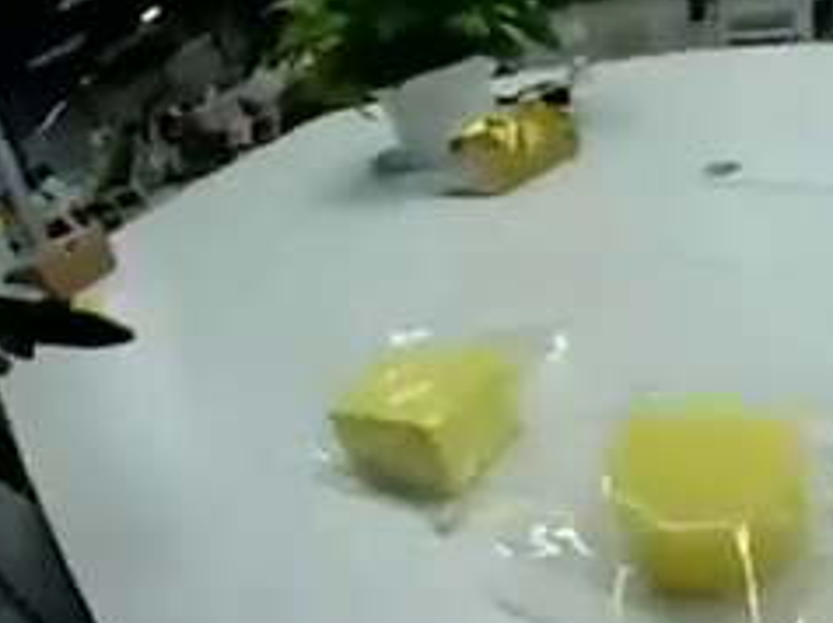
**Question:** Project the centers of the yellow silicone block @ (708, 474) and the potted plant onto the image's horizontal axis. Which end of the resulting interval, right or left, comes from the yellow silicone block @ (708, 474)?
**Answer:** right

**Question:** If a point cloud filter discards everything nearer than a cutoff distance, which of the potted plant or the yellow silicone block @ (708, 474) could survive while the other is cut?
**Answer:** the potted plant

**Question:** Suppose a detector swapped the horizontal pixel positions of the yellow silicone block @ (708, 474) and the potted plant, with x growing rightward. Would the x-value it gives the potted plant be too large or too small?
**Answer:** too large

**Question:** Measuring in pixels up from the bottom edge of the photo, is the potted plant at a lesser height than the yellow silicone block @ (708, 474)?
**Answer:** no

